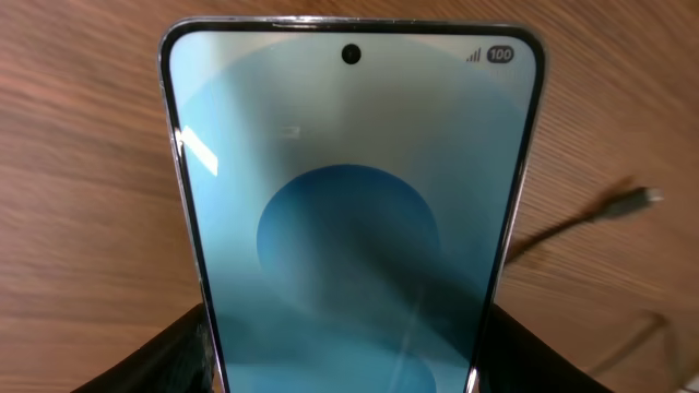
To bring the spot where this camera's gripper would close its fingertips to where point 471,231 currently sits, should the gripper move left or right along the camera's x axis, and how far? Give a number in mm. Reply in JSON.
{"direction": "right", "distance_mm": 28}

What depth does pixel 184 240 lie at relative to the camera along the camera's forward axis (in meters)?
0.142

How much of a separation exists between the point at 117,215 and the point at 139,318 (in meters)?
0.052

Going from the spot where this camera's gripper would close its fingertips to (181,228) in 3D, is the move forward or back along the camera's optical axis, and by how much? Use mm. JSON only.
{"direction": "forward", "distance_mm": 44}

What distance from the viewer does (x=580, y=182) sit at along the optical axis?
19.0 cm

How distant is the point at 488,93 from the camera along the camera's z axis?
0.067 metres

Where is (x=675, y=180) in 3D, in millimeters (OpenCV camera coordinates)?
(198, -10, 213)

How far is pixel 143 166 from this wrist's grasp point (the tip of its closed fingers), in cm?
8.9

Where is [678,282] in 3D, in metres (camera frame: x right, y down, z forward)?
(0.259, 0.067, 0.276)

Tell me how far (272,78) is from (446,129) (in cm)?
3.5

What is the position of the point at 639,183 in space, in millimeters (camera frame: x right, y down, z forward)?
(170, -8, 205)

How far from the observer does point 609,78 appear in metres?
0.162

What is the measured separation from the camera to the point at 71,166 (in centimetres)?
11.7

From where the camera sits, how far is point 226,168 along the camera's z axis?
7.2 cm

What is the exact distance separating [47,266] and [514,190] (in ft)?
0.528

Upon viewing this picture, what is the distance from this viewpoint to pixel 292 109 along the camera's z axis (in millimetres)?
68

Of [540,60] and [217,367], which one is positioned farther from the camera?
[217,367]

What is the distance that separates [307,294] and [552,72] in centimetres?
14.2

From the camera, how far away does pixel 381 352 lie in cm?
9.3

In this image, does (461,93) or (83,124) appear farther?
(83,124)

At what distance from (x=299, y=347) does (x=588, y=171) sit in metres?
0.178

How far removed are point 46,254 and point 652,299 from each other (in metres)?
0.388

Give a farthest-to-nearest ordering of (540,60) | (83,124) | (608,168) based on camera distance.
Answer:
(608,168) → (83,124) → (540,60)

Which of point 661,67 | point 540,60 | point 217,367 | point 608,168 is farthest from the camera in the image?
point 608,168

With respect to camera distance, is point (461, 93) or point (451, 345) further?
point (451, 345)

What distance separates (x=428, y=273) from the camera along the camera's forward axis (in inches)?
3.25

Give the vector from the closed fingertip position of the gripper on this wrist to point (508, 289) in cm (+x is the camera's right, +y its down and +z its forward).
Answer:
(9.9, 2.3, 12.2)
